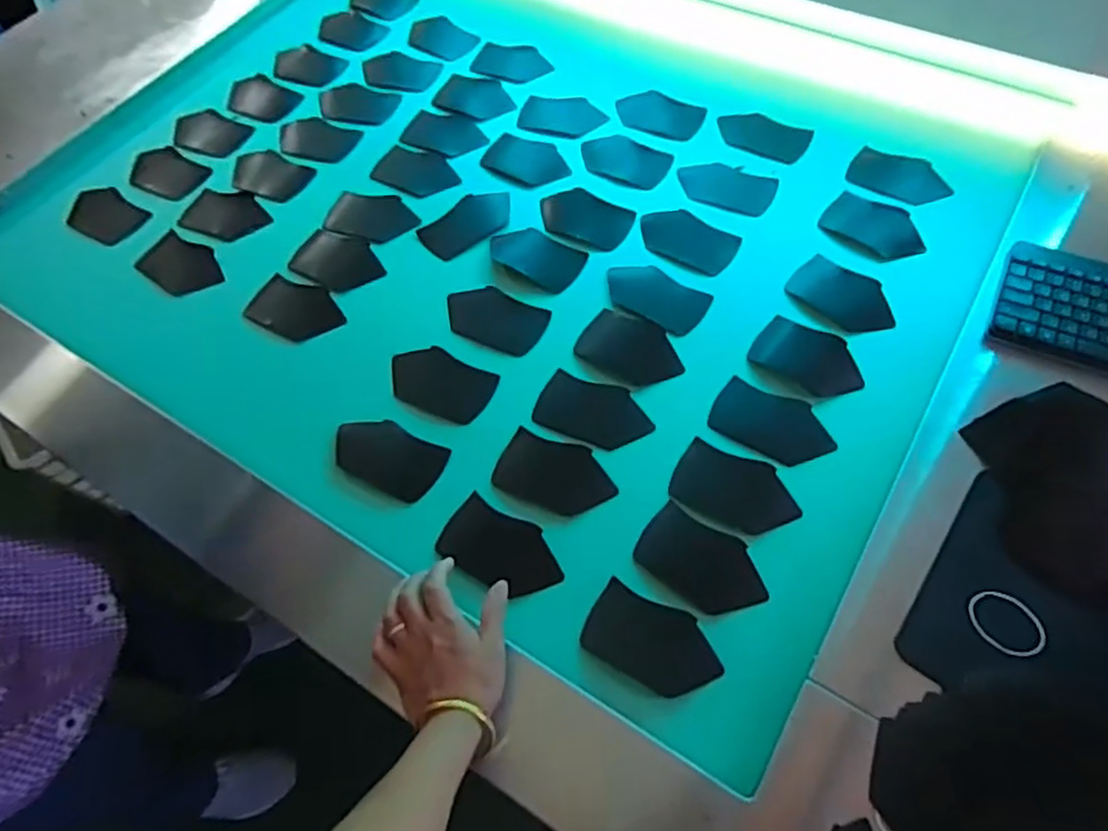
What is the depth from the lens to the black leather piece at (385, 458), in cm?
73.5
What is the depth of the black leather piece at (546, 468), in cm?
71.3
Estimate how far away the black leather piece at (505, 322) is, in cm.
82.9
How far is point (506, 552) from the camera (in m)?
0.68
